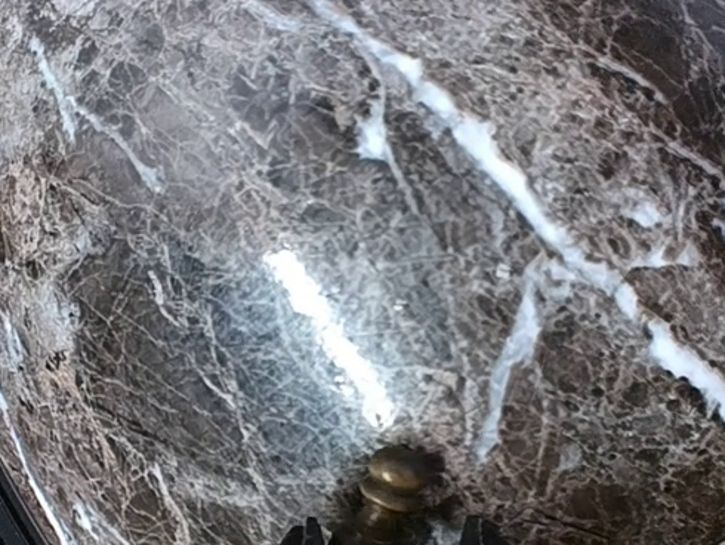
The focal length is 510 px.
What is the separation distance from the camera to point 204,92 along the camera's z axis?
10.7 centimetres

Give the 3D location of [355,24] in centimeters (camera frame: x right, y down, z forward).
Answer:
(-0.2, -5.0, 9.4)

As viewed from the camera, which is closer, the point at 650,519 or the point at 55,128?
the point at 650,519

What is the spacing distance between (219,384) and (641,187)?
0.095 meters

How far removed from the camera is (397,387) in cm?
9.6

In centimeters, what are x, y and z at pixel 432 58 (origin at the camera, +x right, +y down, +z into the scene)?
(1.3, -4.1, 9.0)

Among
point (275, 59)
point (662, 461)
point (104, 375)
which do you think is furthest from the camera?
point (104, 375)

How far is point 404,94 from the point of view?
0.302ft

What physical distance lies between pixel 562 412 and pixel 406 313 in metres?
0.035

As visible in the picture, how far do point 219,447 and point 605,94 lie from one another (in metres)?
0.110

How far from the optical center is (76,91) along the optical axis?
4.77 inches

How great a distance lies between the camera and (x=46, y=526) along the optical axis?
0.141m

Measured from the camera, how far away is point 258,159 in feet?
0.337

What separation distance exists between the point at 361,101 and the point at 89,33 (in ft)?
0.289

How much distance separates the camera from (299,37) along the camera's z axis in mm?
98

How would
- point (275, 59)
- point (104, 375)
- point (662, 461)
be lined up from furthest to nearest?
point (104, 375) → point (275, 59) → point (662, 461)

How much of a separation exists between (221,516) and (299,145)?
8.9 cm

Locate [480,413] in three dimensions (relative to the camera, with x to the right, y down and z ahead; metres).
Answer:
(0.022, 0.027, 0.091)

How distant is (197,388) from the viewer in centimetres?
11.2

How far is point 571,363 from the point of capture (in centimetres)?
8.5

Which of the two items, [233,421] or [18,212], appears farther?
[18,212]

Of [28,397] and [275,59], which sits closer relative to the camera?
[275,59]

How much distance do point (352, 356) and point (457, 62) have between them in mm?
60
